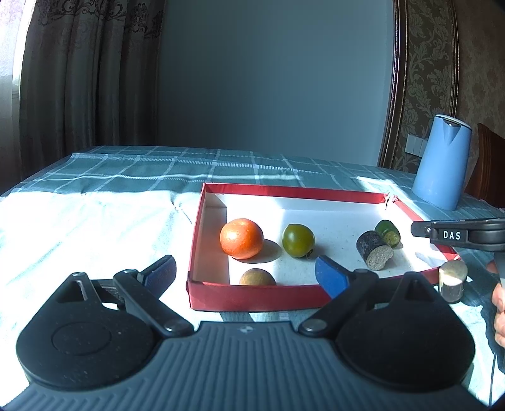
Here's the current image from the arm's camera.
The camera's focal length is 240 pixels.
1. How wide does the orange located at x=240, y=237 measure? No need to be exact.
Approx. 4 cm.
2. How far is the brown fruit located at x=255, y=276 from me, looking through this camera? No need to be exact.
Approx. 18 cm.
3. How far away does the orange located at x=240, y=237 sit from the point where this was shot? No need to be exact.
Approx. 22 cm.
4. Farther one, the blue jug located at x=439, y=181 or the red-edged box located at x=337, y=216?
The blue jug.
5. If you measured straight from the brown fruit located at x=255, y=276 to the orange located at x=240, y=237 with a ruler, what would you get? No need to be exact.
Approx. 5 cm.
